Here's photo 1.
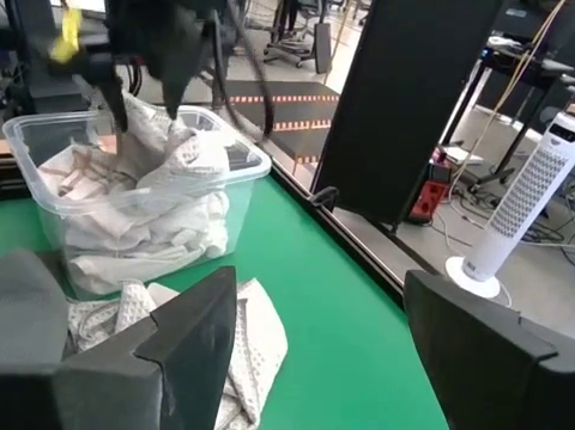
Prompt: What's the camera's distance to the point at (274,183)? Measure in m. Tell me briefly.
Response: 0.75 m or so.

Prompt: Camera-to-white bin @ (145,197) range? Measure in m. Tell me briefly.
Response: Somewhere near 0.39 m.

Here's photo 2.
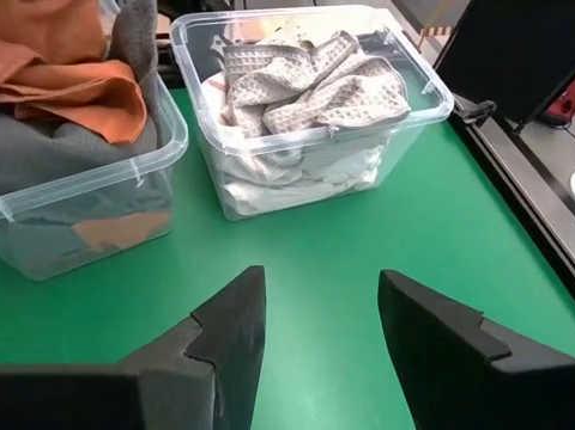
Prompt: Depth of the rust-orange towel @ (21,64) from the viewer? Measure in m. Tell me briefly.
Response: It's roughly 0.28 m from the lens.

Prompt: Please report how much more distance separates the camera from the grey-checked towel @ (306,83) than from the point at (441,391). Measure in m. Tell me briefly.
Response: Looks like 0.31 m.

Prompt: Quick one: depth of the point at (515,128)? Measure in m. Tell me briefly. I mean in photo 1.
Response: Around 3.06 m.

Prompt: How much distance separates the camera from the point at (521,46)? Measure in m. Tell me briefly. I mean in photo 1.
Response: Around 2.57 m.

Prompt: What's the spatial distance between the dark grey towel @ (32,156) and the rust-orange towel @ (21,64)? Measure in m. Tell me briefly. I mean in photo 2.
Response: Approximately 0.07 m.

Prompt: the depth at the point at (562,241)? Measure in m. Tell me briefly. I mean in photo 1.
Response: The camera is 2.56 m from the point at (562,241).

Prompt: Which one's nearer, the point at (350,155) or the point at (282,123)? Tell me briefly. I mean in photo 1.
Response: The point at (350,155), it seems.

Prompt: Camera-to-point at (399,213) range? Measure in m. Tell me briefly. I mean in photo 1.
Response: The depth is 2.23 m.

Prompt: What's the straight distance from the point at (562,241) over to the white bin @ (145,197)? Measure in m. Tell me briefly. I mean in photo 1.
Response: 2.94 m or so.

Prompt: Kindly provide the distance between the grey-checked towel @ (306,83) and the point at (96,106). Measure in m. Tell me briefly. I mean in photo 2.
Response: 0.19 m

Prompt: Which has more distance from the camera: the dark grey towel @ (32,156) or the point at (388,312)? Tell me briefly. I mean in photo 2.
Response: My answer is the dark grey towel @ (32,156).

